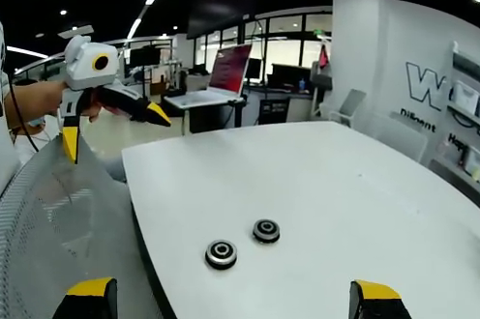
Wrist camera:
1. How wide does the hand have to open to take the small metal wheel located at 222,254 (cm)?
4.2 cm
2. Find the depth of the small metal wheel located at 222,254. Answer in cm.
26.1 cm
